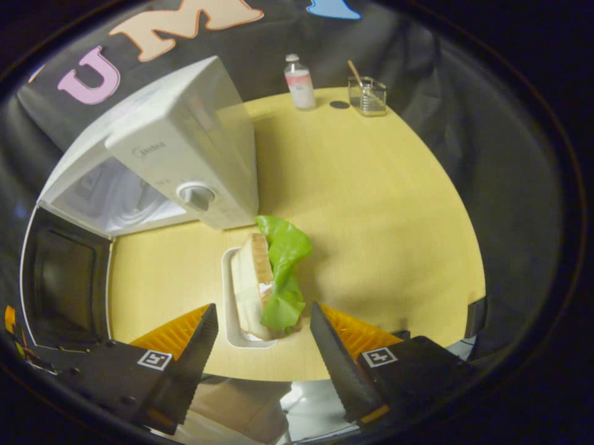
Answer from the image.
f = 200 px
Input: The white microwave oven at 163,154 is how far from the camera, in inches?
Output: 5.7
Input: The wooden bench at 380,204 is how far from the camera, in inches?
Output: 12.7
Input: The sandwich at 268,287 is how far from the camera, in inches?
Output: 6.4
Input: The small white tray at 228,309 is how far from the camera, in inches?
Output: 9.3
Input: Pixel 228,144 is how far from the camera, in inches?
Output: 8.3
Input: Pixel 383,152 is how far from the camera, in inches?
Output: 14.6
